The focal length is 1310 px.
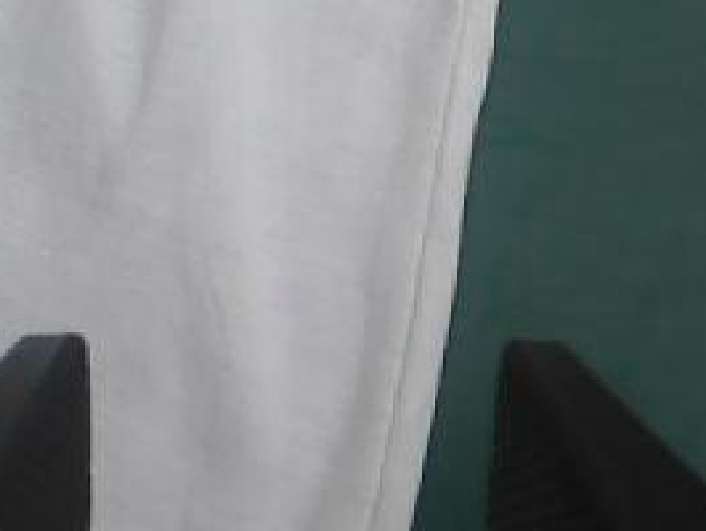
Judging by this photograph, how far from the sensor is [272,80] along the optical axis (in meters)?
0.283

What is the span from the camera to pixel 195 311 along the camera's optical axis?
0.276 meters

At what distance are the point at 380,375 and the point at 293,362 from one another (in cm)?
1.8

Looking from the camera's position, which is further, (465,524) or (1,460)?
(465,524)

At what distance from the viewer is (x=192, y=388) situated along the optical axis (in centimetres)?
27.2

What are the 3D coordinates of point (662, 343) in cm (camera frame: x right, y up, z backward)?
(6.0, -1.5, -26.7)

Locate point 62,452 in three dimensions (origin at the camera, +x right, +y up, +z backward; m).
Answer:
(-0.024, -0.015, -0.110)

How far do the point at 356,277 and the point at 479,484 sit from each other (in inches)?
1.84

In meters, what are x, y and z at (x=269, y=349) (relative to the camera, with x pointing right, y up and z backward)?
(-0.017, -0.017, -0.273)

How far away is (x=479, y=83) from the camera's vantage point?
279mm

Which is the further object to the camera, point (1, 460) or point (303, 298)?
point (303, 298)

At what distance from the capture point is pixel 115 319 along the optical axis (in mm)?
277

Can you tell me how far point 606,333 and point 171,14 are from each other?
0.115m

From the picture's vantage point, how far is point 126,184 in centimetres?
28.3

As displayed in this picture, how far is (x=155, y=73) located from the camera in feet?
0.936

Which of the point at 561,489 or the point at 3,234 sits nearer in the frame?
the point at 561,489

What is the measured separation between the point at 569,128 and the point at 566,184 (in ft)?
0.039

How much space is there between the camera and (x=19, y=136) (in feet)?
0.934

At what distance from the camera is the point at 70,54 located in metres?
0.287

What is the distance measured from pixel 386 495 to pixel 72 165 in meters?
0.095

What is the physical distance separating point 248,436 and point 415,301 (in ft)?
0.142
